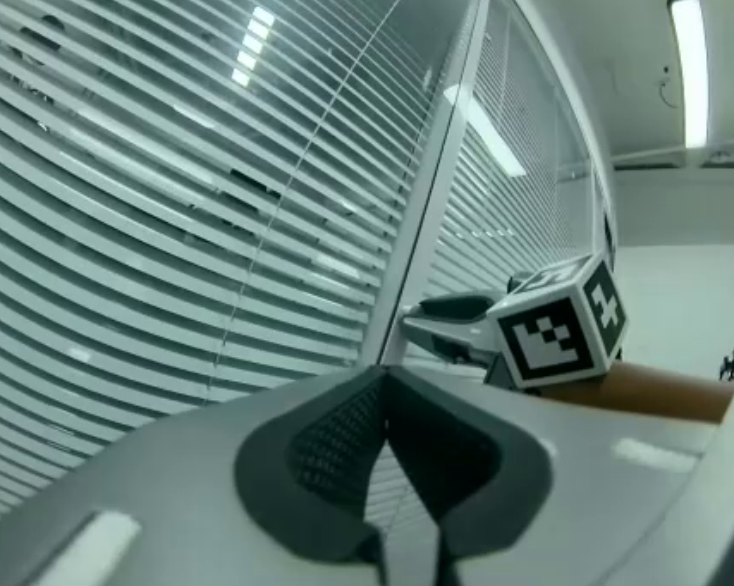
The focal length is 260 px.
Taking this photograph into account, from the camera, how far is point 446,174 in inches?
12.82

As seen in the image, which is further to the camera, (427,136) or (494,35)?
(494,35)

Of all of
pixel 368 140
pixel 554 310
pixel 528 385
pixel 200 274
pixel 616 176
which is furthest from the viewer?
pixel 616 176

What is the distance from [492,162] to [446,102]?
0.163m

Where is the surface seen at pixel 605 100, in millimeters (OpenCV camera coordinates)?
(1926, -1470, 1210)

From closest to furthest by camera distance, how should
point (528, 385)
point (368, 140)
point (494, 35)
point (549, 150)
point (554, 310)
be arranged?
point (554, 310)
point (528, 385)
point (368, 140)
point (494, 35)
point (549, 150)

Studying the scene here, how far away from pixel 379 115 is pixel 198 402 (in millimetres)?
373

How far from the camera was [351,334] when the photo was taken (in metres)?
0.304

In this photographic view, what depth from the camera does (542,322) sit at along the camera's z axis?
0.471 feet

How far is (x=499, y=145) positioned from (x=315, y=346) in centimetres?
51.5

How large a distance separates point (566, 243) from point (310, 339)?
0.861 metres

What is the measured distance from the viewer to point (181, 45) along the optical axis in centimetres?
14.7

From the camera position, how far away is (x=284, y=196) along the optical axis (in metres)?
0.242

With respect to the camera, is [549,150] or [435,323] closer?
[435,323]

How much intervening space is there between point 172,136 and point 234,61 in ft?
0.327

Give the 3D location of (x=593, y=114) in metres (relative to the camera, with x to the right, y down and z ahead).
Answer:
(1.473, -1.102, 1.055)

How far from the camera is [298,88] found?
0.221m

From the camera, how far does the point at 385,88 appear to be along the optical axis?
285 millimetres

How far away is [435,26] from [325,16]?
0.810ft

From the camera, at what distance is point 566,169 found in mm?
707

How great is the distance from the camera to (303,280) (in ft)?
0.877

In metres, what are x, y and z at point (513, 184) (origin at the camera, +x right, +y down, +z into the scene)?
(0.320, -0.230, 0.480)

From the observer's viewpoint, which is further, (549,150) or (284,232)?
(549,150)
